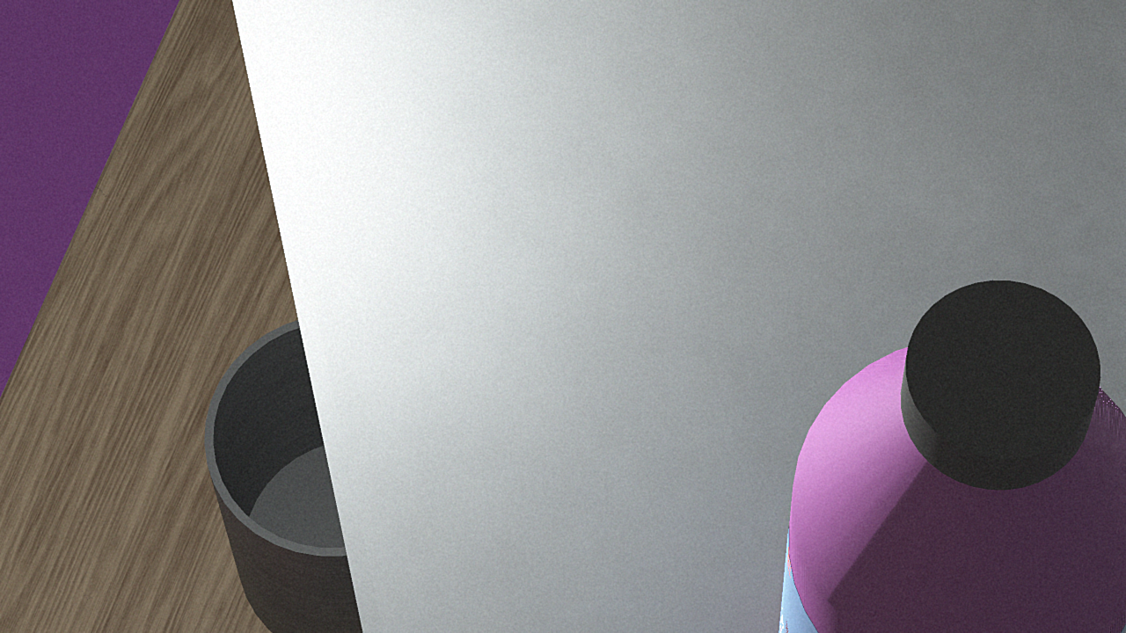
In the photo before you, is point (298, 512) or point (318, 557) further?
point (298, 512)

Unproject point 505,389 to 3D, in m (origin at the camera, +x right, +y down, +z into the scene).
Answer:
(-0.012, 0.015, 0.794)

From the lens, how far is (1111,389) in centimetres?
79.1

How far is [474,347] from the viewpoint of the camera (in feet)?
2.62

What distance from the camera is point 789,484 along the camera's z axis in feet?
2.57

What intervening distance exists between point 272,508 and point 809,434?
78.1 centimetres

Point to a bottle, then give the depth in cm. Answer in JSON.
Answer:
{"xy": [965, 481], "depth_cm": 59.5}

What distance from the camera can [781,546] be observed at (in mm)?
779

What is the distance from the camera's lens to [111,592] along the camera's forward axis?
1404 millimetres

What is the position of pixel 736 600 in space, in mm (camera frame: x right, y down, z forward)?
(35, 57, 774)

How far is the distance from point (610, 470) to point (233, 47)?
0.73m

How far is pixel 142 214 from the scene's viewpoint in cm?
146.6

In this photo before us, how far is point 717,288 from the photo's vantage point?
0.80 m

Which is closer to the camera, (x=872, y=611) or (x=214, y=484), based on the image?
(x=872, y=611)

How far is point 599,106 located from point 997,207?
0.287 feet

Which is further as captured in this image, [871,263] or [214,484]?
[214,484]

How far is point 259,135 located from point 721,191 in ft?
2.25

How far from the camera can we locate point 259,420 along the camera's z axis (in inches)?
53.82
